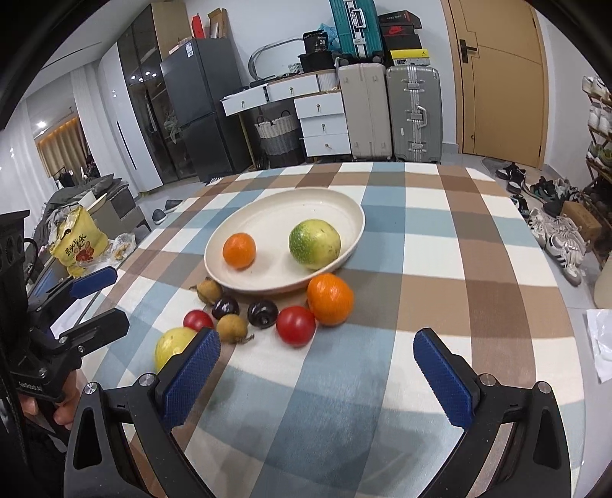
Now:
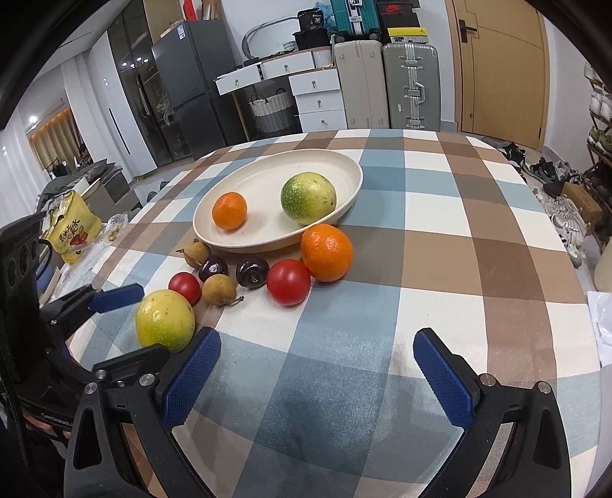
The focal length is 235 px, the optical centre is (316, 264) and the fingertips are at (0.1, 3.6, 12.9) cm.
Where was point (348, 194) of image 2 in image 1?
[351, 239]
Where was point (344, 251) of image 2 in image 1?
[345, 301]
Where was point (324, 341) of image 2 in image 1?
[326, 378]
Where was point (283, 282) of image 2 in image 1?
[291, 326]
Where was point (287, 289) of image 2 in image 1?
[295, 332]
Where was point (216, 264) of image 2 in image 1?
[228, 303]
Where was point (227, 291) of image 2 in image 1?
[239, 331]
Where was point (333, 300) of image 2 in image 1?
[335, 342]
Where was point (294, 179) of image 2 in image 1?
[302, 225]
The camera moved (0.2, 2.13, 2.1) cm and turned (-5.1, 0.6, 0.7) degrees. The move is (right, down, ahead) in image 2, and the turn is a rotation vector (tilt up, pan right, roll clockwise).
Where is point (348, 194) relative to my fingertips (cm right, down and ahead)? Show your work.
In image 1: (351, 239)
Lens distortion: too large to triangulate
Depth by eye ≈ 26.1 cm
Right of the camera ≈ 3.7 cm
Down from the camera ≈ -8.1 cm
Offset = (right, down, depth) − fingertips = (3.7, -8.1, 26.1) − (0.1, 3.6, 12.9) = (3.6, -11.7, 13.2) cm
Between the fingers? no
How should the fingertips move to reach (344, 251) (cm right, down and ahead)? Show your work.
In image 1: (345, 301)
Lens distortion: small
Without the rotation = (345, 301) rotated by (5.1, -0.6, -0.7) degrees = (343, 279)
Disparity in y = 279 − 251 = 28 px
Pixels from centre = 279 − 264 = 15 px
Depth = (focal length × move down − pixels from centre × move ahead) ÷ disparity = (235 × 2.13 − 15 × 2.1) ÷ 28 = (500.55 − 31.5) ÷ 28 = 469.05 ÷ 28 = 16.8 cm
Right of the camera = (x − centre x) × depth ÷ focal length = (344 − 316) × 16.8 ÷ 235 = 2.0 cm
Down from the camera = (y − centre y) × depth ÷ focal length = (251 − 264) × 16.8 ÷ 235 = -0.9 cm
Offset = (right, down, depth) − fingertips = (2.0, -0.9, 16.8) − (0.1, 3.6, 12.9) = (1.9, -4.5, 3.9) cm
Between the fingers? no
